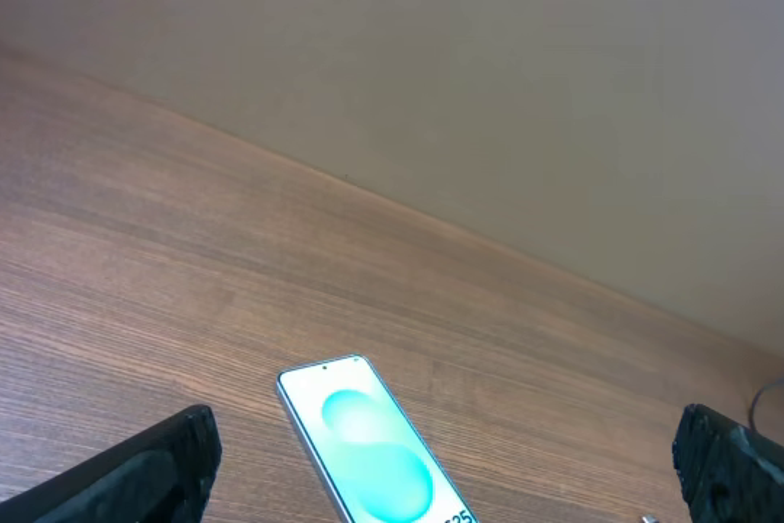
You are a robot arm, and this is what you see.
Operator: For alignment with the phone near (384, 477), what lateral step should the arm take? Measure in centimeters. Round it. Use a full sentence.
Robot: The off-center distance of the phone near (384, 477) from the gripper centerline is 4 centimeters left.
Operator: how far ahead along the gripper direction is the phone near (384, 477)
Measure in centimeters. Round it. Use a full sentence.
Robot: The axial distance from the jaws to the phone near (384, 477) is 12 centimeters.
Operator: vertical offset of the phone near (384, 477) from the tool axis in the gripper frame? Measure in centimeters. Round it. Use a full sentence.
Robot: The TCP, moving up or down in the gripper's frame to center on the phone near (384, 477), needs to go 16 centimeters down.
